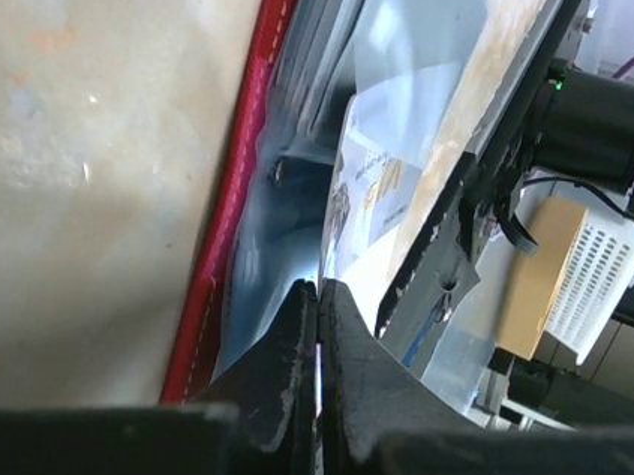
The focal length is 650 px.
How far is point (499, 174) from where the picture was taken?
0.341 metres

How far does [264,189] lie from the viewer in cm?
13.0

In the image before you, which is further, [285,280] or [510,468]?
[285,280]

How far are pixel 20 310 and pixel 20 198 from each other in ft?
0.057

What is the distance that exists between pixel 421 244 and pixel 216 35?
206mm

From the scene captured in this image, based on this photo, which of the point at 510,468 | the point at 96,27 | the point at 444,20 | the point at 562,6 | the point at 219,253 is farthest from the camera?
the point at 562,6

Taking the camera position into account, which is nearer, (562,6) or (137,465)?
(137,465)

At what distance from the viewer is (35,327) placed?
0.307 feet

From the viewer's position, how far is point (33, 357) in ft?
0.314

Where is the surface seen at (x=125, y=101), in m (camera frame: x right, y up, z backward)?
(-0.027, 0.020, -0.092)

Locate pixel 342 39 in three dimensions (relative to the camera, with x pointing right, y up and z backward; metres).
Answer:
(0.005, 0.038, -0.122)

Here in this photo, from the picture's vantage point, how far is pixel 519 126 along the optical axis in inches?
13.57

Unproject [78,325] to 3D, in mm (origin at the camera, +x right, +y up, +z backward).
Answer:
(-37, -14, -102)

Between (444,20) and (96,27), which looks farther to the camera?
(444,20)

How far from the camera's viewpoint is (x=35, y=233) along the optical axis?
3.40 inches

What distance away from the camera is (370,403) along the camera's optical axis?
3.13 inches

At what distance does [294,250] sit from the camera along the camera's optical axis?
0.144m

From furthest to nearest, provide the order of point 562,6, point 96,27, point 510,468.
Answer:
point 562,6 > point 96,27 > point 510,468

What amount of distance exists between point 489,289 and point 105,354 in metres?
0.463

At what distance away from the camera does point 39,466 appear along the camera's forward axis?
1.27 inches

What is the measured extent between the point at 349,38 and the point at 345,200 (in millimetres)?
36

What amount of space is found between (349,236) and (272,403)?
0.082 metres

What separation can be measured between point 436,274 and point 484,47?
117mm
